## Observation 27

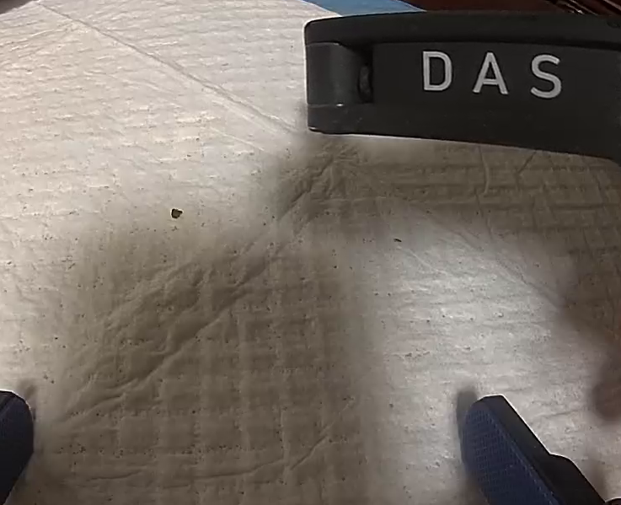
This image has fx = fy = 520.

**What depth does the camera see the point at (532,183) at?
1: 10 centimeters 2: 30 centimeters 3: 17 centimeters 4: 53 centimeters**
3

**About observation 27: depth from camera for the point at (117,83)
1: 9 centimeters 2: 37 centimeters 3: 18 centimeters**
3

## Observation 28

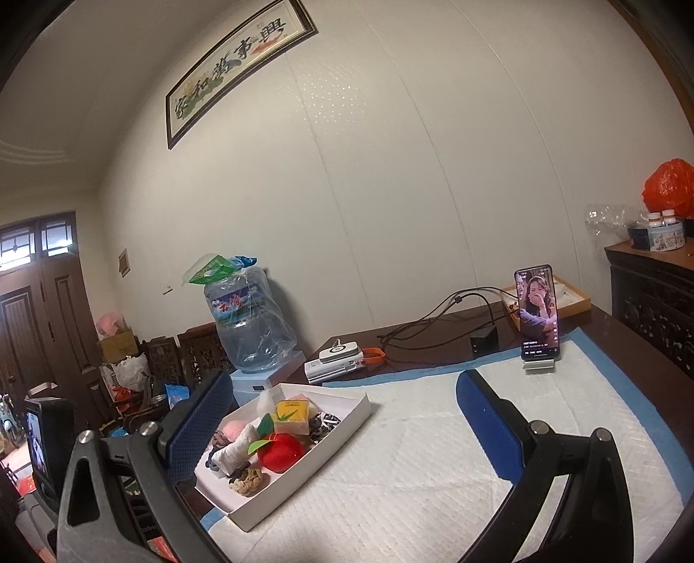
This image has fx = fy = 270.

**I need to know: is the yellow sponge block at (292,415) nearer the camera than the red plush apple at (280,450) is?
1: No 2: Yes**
1

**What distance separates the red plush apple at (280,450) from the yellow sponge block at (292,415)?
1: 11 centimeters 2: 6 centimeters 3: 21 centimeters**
2

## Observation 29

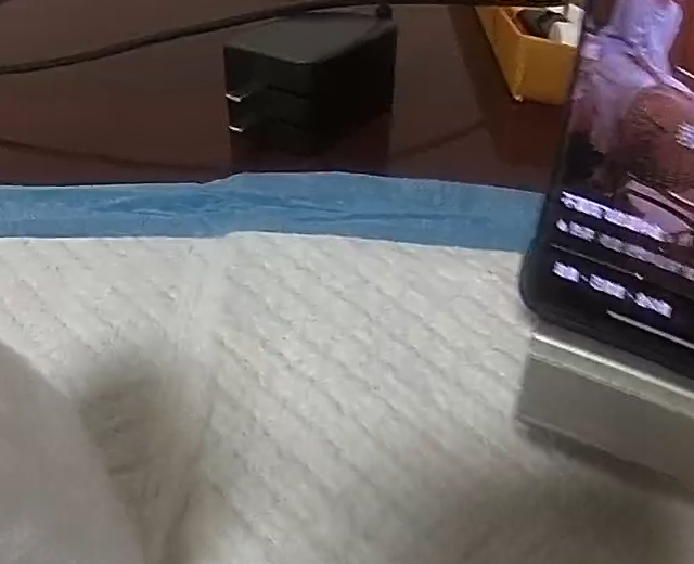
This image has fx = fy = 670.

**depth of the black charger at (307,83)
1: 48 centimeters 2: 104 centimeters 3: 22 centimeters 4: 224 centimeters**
3

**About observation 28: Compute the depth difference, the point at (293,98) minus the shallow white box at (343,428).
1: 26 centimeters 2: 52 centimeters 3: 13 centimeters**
2

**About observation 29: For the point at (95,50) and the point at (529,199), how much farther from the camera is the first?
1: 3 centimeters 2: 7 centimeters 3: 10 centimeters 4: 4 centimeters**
3

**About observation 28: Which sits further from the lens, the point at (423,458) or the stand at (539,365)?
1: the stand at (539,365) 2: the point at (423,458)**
1

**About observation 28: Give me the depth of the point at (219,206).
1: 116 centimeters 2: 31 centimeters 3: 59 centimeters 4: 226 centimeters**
1

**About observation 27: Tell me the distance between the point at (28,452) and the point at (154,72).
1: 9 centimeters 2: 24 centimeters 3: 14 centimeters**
3

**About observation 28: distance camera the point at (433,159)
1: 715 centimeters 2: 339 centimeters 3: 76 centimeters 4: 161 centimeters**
3

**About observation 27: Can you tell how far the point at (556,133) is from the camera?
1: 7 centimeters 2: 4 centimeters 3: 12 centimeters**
1

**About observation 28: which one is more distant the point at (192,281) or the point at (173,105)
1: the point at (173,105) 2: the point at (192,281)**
1

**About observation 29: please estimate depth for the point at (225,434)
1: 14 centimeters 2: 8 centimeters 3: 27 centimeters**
1

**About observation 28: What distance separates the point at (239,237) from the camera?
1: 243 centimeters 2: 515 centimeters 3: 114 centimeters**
3

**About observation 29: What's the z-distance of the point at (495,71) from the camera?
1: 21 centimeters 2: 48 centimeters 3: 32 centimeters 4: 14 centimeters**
3

